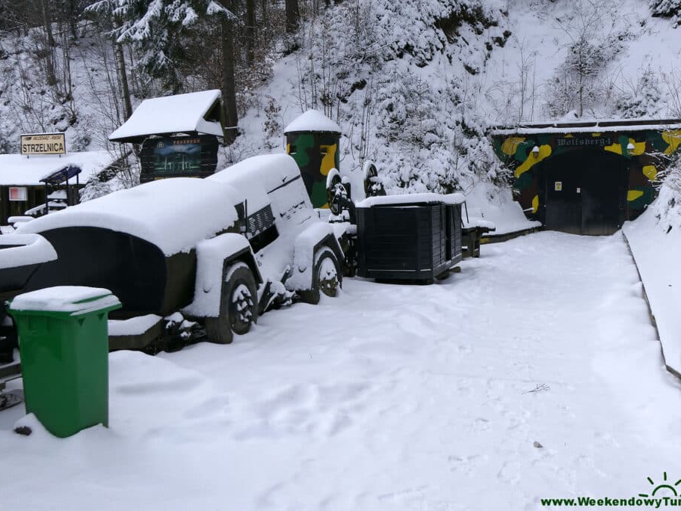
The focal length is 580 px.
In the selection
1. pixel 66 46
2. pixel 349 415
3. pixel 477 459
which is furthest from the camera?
pixel 66 46

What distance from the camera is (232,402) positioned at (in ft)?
13.7

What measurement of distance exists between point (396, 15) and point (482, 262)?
15631 mm

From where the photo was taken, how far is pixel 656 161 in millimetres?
19503

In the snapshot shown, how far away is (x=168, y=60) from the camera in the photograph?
2116 centimetres

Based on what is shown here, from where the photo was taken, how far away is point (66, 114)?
33.2 metres

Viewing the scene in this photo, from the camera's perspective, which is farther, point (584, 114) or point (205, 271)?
point (584, 114)

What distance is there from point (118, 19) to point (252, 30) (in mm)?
6285

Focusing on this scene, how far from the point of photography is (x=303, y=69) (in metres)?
24.5

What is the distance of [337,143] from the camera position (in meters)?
14.2

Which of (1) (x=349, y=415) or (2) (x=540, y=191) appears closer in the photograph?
(1) (x=349, y=415)

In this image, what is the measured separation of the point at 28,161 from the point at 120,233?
22335 mm

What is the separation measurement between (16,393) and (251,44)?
2523cm

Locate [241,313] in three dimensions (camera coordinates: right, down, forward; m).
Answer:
(-1.00, 0.59, 5.94)

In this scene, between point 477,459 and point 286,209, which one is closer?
point 477,459

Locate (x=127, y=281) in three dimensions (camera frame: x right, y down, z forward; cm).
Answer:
(-182, 22, 504)

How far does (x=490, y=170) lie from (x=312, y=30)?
1004cm

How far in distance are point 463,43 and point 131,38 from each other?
47.1 feet

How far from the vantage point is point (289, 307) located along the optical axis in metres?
7.25

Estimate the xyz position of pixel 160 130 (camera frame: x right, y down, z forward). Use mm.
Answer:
(-5085, -3528, 16664)

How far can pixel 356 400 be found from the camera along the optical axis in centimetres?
445

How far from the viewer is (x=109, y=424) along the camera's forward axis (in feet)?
11.9

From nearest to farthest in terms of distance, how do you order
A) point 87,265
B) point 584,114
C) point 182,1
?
1. point 87,265
2. point 182,1
3. point 584,114
